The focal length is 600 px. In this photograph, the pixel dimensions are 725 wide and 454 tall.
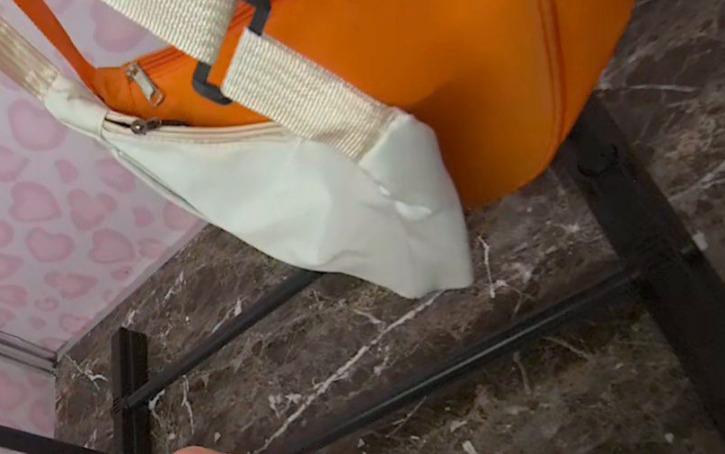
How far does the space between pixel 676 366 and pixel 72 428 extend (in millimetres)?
716

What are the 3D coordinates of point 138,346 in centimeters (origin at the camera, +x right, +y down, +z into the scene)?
(-29.0, 14.3, 73.7)

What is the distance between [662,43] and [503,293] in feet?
0.553

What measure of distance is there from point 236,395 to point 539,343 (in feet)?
0.990

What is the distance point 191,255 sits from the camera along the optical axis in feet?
2.519

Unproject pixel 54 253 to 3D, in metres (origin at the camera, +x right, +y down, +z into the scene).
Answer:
(-0.432, 0.030, 0.784)

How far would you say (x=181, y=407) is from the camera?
654 millimetres

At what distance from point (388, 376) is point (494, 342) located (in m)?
0.089

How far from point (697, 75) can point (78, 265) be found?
27.97 inches

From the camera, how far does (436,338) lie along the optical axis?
1.529ft

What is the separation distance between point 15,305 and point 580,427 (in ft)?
2.542

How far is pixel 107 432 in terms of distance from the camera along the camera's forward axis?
0.704m

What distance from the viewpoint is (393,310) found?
50.7cm

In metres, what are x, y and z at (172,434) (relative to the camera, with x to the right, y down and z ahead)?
(-0.216, 0.222, 0.647)

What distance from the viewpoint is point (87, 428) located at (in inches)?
29.16

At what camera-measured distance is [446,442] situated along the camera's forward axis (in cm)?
42.8

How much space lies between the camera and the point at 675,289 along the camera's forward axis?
376mm

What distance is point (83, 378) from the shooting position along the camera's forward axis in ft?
2.621
